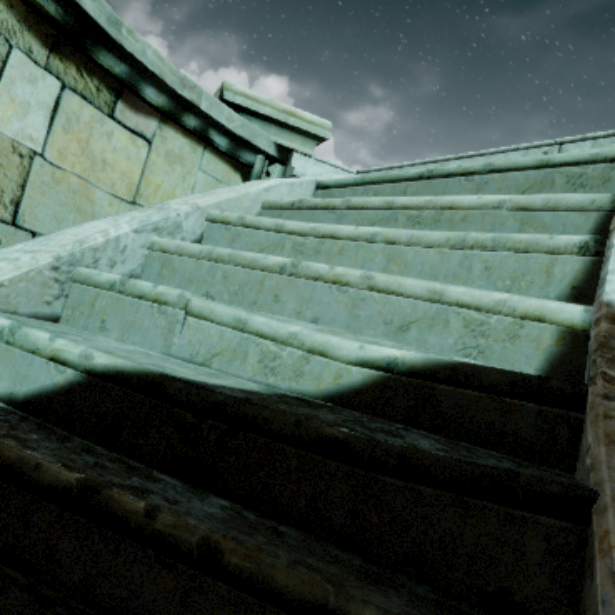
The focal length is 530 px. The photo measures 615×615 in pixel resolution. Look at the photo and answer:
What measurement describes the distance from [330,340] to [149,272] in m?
1.29

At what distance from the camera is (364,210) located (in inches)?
118

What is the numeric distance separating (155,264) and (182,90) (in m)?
1.23

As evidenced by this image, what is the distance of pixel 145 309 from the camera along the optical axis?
2.16 m

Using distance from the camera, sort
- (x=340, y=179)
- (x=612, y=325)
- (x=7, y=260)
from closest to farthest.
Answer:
(x=612, y=325), (x=7, y=260), (x=340, y=179)

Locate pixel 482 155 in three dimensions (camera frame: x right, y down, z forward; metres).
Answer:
(1.06, -0.96, 3.42)

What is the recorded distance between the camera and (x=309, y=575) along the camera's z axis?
48.8 inches

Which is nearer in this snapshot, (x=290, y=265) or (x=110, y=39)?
(x=290, y=265)

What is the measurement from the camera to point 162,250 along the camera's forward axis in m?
2.69

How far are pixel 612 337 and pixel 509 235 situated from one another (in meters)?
0.68

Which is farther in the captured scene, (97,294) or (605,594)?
(97,294)

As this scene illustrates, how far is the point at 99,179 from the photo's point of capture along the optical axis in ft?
9.52

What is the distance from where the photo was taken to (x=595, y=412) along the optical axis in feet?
4.91

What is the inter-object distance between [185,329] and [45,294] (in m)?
0.70

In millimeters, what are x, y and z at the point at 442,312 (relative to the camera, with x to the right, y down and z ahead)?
(467, 1, 2037)

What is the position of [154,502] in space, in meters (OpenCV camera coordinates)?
(-0.38, 0.47, 1.34)

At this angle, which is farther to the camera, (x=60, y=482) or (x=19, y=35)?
(x=19, y=35)

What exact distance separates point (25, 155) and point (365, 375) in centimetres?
195

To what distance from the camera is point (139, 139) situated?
122 inches

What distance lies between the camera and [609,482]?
1365 mm

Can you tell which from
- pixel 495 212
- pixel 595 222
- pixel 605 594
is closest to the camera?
pixel 605 594

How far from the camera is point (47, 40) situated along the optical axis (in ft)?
7.79

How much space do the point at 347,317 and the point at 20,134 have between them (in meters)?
1.80
